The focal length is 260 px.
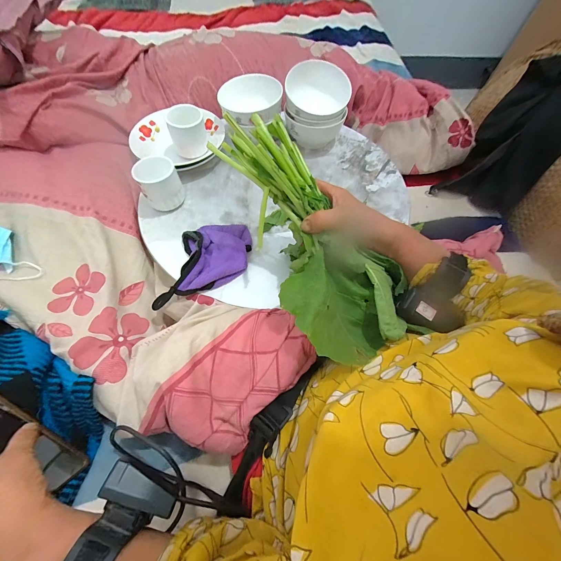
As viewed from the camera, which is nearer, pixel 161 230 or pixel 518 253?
pixel 161 230

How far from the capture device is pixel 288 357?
306 mm

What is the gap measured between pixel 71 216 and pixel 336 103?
0.56 metres

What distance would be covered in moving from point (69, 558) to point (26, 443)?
0.399ft

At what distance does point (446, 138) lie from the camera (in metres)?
0.61

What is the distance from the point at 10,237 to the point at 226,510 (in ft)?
1.69

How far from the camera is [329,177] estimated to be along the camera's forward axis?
520 mm

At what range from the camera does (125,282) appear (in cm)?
42.1

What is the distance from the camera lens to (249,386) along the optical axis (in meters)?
0.31

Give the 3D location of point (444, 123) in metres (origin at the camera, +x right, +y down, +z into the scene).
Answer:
(0.381, -0.366, 0.614)

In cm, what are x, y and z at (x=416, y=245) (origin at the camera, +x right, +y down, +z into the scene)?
(16.5, -4.2, 32.0)

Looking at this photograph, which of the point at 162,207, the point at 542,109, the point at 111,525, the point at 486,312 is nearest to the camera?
the point at 111,525

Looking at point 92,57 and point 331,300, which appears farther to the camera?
point 92,57

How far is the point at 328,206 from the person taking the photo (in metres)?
0.33

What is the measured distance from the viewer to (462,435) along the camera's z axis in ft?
0.51

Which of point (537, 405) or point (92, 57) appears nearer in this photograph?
point (537, 405)

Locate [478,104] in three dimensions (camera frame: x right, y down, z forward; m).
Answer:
(0.586, -0.521, 0.779)

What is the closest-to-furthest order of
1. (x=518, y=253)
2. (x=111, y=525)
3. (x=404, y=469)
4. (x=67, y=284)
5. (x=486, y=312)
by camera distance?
(x=404, y=469)
(x=111, y=525)
(x=486, y=312)
(x=67, y=284)
(x=518, y=253)

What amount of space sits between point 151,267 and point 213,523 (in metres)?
0.36

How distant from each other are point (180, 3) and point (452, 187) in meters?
1.68

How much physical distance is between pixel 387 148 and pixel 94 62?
0.68 metres

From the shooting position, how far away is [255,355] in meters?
0.32

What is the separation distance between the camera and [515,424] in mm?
162
